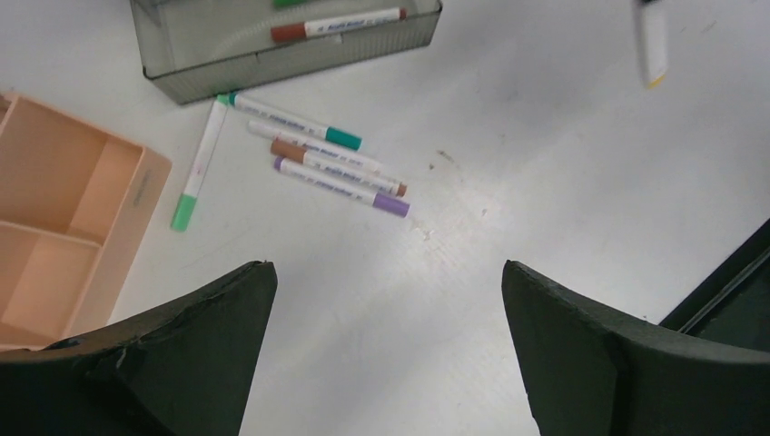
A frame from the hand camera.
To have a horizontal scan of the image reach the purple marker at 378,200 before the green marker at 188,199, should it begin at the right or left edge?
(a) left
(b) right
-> (b) right
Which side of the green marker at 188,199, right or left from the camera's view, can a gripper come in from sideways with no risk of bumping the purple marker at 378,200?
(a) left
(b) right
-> (a) left
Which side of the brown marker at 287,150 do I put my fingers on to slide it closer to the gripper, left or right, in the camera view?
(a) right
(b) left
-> (b) left
